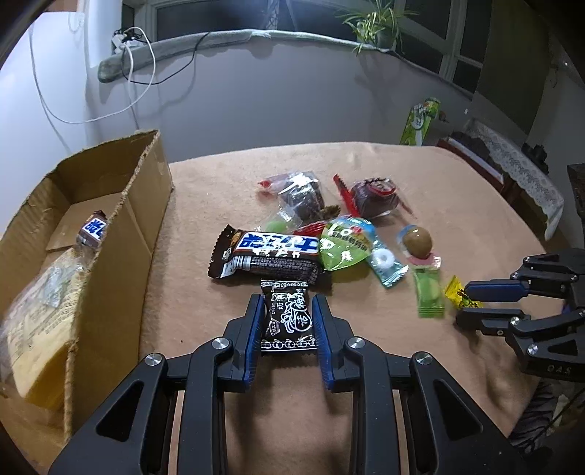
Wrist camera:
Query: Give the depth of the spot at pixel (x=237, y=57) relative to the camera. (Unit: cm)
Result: About 43.2 cm.
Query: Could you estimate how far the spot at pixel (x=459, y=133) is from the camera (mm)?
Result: I'd estimate 761 mm.
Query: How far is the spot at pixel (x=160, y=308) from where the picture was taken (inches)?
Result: About 4.9 in.
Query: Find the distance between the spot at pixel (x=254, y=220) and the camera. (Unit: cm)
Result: I'd say 18.4 cm.
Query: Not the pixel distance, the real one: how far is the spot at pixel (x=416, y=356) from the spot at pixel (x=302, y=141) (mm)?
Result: I'd say 732 mm.
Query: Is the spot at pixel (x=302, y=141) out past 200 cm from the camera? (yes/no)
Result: No
